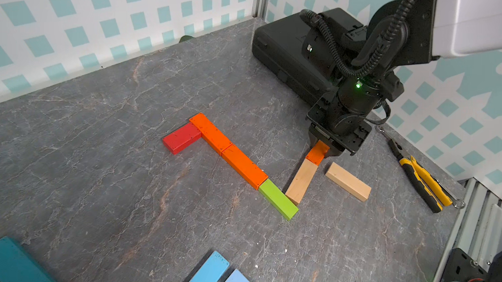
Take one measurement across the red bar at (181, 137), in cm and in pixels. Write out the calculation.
Physical size ≈ 6.2 cm
Opposite edges: (167, 147), (197, 128)
Size in the image = √((197 − 167)² + (147 − 128)²) = 36 px
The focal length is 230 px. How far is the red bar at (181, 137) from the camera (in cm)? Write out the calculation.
Distance from the camera = focal length × physical size / size in the image = 230 × 6.2 / 36 = 39.6 cm
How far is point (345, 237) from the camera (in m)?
0.395
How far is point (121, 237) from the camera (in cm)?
31.7
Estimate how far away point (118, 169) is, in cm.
36.1
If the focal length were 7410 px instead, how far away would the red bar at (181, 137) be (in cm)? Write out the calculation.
Distance from the camera = focal length × physical size / size in the image = 7410 × 6.2 / 36 = 1276.2 cm
